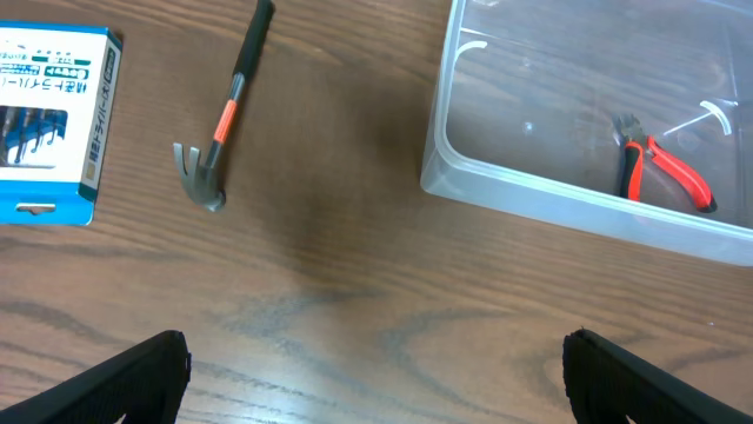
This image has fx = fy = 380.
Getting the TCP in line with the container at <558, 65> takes 16.7 cm right and 3.9 cm up.
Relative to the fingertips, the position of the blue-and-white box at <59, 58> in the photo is higher.
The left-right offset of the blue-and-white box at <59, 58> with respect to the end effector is 23.4 cm left.
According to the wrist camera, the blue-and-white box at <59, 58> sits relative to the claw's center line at 5.1 cm up.
